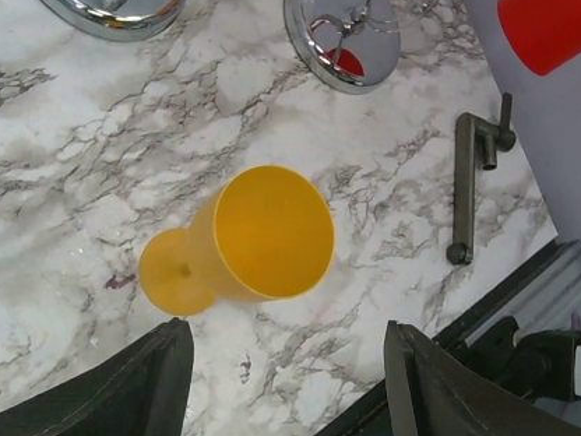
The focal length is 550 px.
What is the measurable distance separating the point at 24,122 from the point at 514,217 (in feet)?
1.93

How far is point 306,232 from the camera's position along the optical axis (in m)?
0.36

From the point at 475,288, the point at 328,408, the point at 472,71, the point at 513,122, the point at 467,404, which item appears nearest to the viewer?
the point at 467,404

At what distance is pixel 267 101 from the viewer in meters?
0.56

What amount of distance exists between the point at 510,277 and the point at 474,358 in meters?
0.14

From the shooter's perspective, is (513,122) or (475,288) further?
(513,122)

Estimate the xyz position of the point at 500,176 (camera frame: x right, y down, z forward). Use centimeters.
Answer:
(28.1, -5.5, 72.8)

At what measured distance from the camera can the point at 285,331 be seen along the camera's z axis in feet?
1.67

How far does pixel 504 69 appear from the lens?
78.1 centimetres

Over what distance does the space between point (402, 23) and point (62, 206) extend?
0.47 m

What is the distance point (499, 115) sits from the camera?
75.4 centimetres

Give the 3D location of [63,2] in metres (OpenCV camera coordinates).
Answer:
(-0.180, -0.171, 0.457)

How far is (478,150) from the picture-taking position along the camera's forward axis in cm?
70.2

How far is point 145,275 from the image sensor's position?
0.45 meters

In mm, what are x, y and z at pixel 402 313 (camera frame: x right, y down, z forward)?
(123, 105, 589)

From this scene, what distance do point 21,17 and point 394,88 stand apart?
39.1cm

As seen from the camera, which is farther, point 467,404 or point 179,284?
point 179,284

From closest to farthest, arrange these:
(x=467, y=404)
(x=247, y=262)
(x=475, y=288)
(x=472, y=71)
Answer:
(x=467, y=404) < (x=247, y=262) < (x=475, y=288) < (x=472, y=71)

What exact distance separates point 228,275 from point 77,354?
173 millimetres

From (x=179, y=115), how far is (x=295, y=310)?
20.8cm

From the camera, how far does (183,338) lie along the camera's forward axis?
14.2 centimetres

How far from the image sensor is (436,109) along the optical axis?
68.7 cm

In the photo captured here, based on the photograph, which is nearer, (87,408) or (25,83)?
(87,408)
